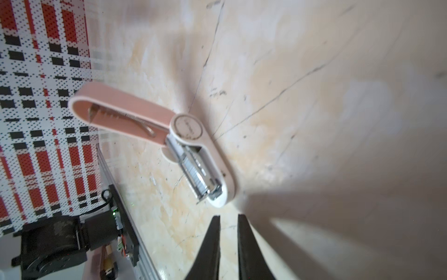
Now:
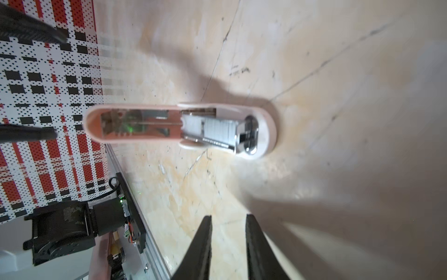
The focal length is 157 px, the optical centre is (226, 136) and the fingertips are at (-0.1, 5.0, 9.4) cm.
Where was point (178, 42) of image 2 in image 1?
[165, 63]
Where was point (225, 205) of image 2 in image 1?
[210, 214]
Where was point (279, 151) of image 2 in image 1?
[252, 165]
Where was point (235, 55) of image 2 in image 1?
[213, 79]
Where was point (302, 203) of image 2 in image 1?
[274, 210]
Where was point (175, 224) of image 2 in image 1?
[167, 234]
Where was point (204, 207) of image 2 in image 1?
[193, 217]
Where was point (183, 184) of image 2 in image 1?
[173, 195]
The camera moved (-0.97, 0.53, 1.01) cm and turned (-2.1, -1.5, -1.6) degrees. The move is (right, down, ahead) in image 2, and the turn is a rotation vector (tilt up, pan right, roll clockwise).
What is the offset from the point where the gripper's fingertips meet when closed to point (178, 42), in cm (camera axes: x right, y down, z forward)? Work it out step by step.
In image 1: (165, 63)
Lens distortion: small
Corrected for the turn = (165, 63) rotated by (2.1, 1.5, 1.6) degrees = (171, 55)
Shift in y = 55 - 42 = 13 px
Pixels from centre = 55 - 136 = -81 px
Depth = (focal length · move down - pixels from centre · move ahead) / shift = (157 · 0.53 - (-81) · 1.01) / 13 = (83.21 - (-81.81)) / 13 = 165.02 / 13 = 12.7 cm
Right of the camera ≈ -3.9 cm
Down from the camera ≈ -7.2 cm
Offset = (right, down, depth) - fingertips = (-3.9, -7.2, 12.7) - (-0.1, 5.0, 9.4) = (-3.8, -12.2, 3.3) cm
Between the fingers? no
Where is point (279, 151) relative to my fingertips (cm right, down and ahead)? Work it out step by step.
In image 1: (252, 165)
Lens distortion: small
Corrected for the turn = (252, 165) rotated by (2.1, 1.5, 1.6) degrees = (255, 160)
Shift in x = 255 - 279 = -24 px
Pixels from centre = 255 - 226 = 29 px
Depth = (focal length · move right - pixels from centre · move ahead) / shift = (157 · (-0.97) - 29 · 1.01) / (-24) = (-152.29 - 29.29) / (-24) = -181.58 / (-24) = 7.6 cm
Right of the camera = (x - centre x) · depth / focal length = (279 - 226) · 7.6 / 157 = 2.6 cm
Down from the camera = (y - centre y) · depth / focal length = (151 - 136) · 7.6 / 157 = 0.7 cm
Offset = (right, down, depth) - fingertips = (2.6, 0.7, 7.6) - (-0.1, 5.0, 9.4) = (2.7, -4.3, -1.8) cm
Between the fingers? no
